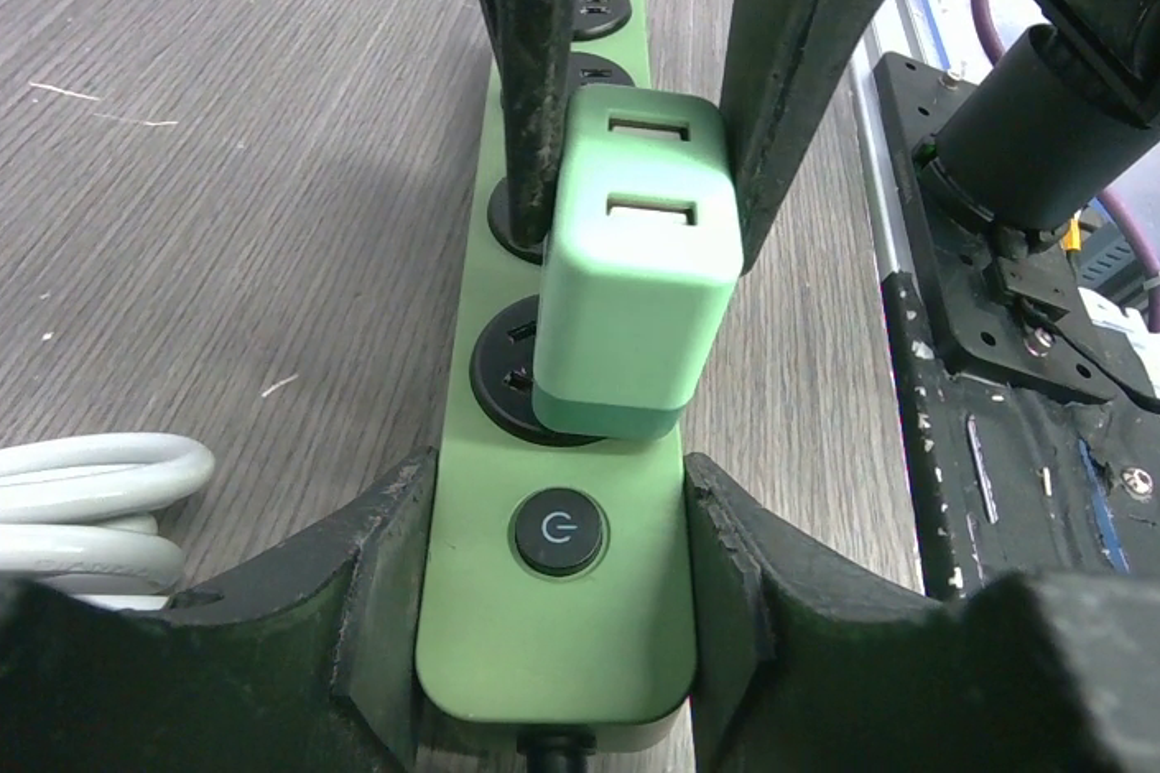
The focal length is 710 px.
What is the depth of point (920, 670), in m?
0.05
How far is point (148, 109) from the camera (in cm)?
20.4
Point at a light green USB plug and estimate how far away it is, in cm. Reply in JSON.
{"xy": [642, 267], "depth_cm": 9.2}
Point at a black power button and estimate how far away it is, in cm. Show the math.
Position in the image: (560, 517)
Edges: (514, 532), (603, 532)
Span in pixels = 603 − 514 = 89 px
Real span ≈ 1.5 cm
Depth = focal length × real span ÷ span in pixels = 710 × 1.5 ÷ 89 = 12.0 cm
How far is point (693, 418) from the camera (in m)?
0.20
